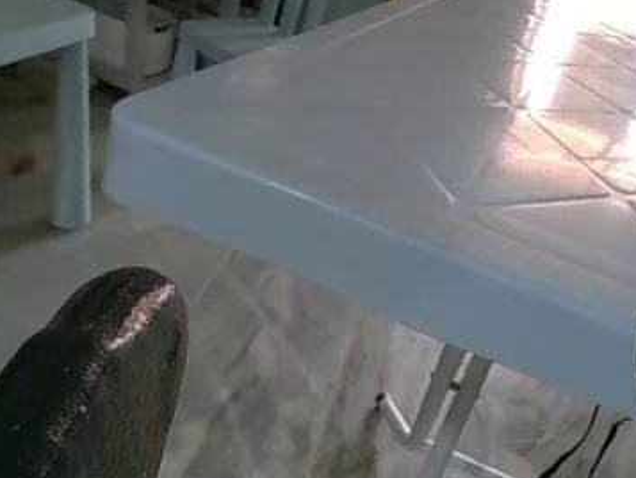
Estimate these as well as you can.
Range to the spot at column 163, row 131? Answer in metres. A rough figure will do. 0.32 m.
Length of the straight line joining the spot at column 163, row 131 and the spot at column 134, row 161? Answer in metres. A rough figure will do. 0.02 m.
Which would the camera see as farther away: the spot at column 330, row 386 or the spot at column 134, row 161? The spot at column 330, row 386.
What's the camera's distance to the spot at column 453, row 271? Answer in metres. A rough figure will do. 0.28 m.
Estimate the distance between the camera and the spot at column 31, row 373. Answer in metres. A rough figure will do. 0.07 m.
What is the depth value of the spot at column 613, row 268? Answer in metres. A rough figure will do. 0.30 m.
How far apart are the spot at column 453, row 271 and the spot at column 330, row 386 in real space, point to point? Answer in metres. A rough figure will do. 0.99 m.
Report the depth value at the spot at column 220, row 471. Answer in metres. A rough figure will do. 1.07 m.
